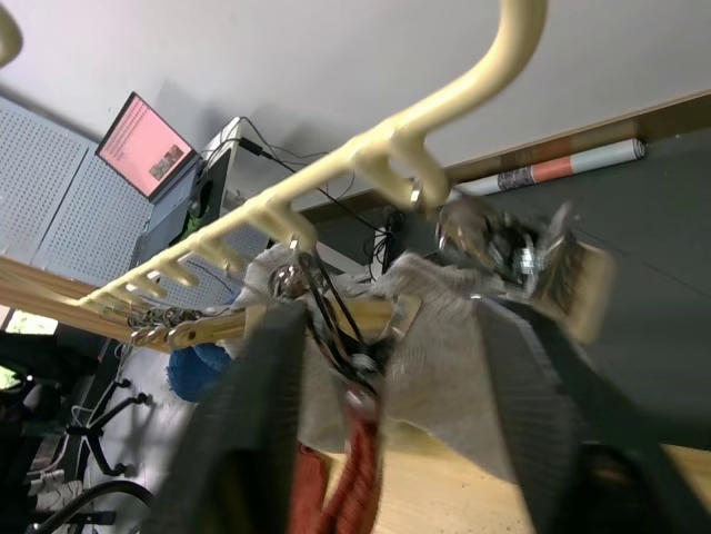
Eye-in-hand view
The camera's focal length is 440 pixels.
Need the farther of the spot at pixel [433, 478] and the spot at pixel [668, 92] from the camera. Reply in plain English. The spot at pixel [668, 92] is more distant.
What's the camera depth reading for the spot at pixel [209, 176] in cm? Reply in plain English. Looks like 115.7 cm.
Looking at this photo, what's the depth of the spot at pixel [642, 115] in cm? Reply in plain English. Close to 94.0 cm.
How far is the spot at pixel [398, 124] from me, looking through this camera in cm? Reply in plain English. Maybe 10.8 cm.
